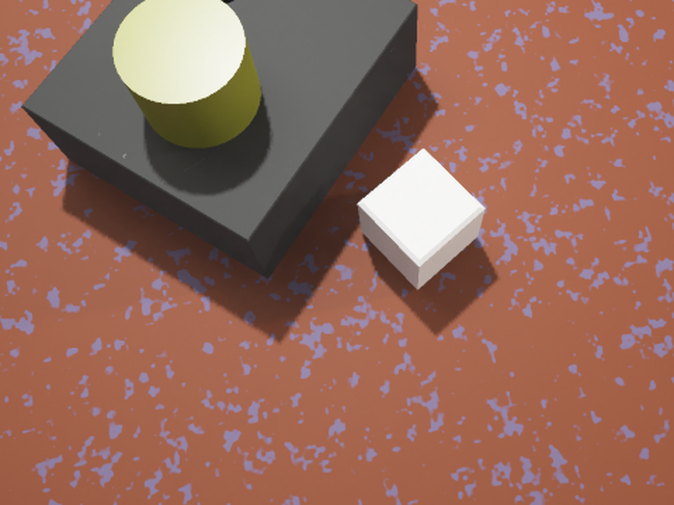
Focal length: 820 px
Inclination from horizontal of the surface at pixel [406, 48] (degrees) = 90°
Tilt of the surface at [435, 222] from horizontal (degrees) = 0°
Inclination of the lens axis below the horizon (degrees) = 71°
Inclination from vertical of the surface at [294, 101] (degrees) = 90°
